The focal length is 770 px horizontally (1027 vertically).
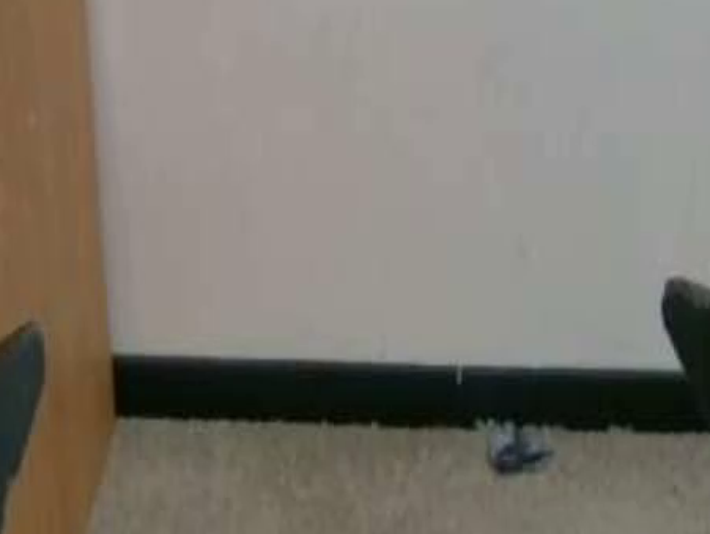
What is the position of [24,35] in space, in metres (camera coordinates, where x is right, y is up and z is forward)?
(-0.220, 0.116, 0.492)

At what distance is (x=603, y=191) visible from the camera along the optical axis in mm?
744

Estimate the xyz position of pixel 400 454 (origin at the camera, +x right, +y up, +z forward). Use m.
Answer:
(0.044, -0.140, 0.779)

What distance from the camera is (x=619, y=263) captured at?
772mm

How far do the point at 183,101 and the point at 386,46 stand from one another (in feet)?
0.61

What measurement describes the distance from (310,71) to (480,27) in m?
0.15

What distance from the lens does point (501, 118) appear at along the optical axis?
71.3 cm

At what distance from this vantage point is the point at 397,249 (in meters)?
0.75

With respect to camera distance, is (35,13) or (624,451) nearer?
(35,13)

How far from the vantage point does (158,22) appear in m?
0.66

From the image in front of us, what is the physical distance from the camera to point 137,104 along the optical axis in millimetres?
681

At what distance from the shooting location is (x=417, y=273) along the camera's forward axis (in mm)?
761

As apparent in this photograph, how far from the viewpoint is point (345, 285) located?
75.9cm

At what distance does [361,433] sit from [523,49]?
0.33 metres

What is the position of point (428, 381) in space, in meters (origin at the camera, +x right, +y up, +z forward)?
(0.074, -0.088, 0.799)

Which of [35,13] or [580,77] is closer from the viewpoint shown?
[35,13]

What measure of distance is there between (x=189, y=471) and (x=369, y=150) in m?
0.29

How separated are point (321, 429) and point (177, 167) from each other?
253 millimetres

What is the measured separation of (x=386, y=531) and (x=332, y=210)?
0.745 feet

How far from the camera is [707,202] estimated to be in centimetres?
75.6
